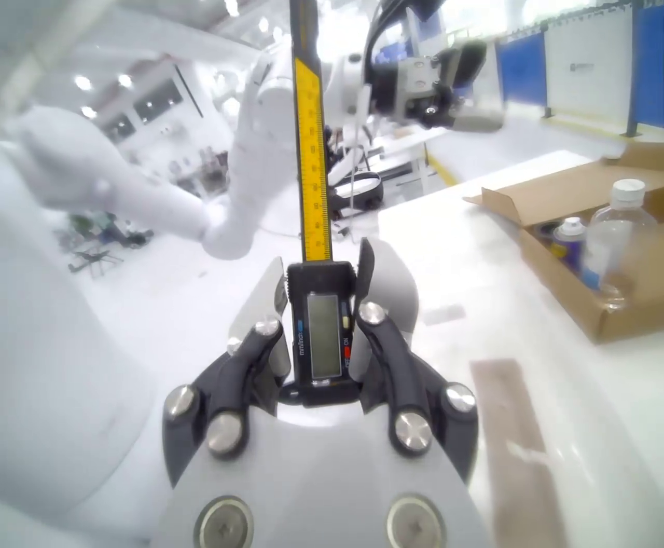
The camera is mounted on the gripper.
> Need the farther of the point at (501, 58) and the point at (488, 206) from the camera.
The point at (501, 58).
> How far away does the point at (188, 203) sit from the point where this was shot? Spell it out.
Forty-seven centimetres.
> Distance, the point at (174, 120) to the point at (193, 439)? Spell it out.
Five hundred eighty-six centimetres.
> Give the 3D distance separating the point at (188, 203) and the point at (551, 181). Spell it out.
Eighty-one centimetres.
> Which is nearest the camera out of the point at (193, 439) and the point at (551, 181)?
The point at (193, 439).
> Let me know the depth of the point at (174, 120). Spell it out.
Four hundred forty-eight centimetres.
> What distance is the point at (156, 13) from the camera at? Spell it out.
Three hundred forty-six centimetres.
